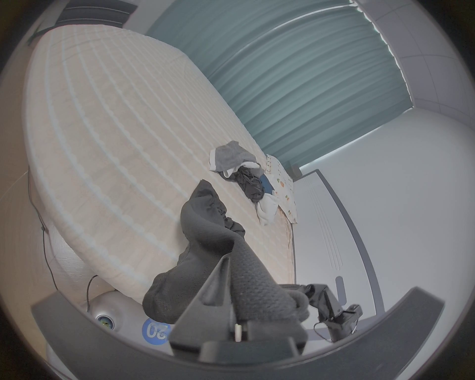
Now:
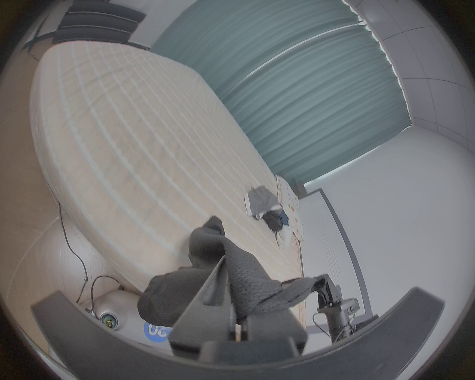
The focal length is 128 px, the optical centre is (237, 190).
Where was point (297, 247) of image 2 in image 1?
[288, 230]
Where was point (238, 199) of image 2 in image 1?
[199, 149]
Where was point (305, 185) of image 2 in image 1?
[301, 168]
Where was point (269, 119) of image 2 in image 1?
[259, 97]
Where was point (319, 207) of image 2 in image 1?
[315, 187]
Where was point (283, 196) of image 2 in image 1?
[271, 172]
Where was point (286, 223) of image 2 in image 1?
[270, 192]
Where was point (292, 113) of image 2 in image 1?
[283, 90]
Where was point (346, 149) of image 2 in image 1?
[344, 129]
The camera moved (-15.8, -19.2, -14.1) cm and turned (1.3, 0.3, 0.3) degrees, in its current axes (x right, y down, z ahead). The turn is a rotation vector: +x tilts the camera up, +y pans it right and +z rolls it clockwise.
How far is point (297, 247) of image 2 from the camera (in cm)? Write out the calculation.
Same point in image 1: (288, 230)
Lens distortion: too large to triangulate
Depth ≈ 102.9 cm
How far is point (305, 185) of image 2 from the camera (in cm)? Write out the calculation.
Same point in image 1: (301, 168)
Lens distortion: too large to triangulate
Depth ≈ 181.8 cm
